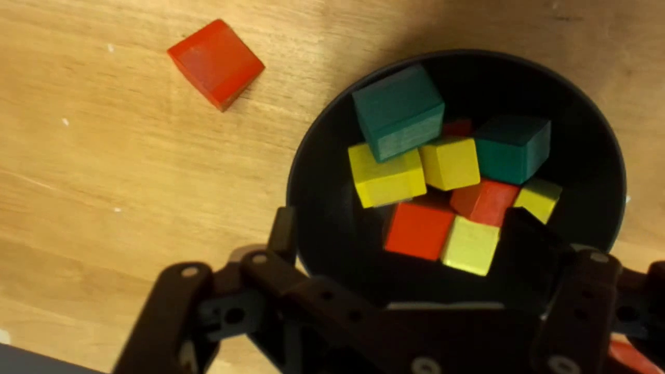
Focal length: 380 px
Query: Starting from the middle of the photo, should the arm slide left or right to touch the red block at column 481, row 201?
Result: right
Query: Sweeping upward from the bottom border of the picture, would the pale yellow block at column 467, row 255 be reached before the big green block at column 400, row 105?
Result: yes
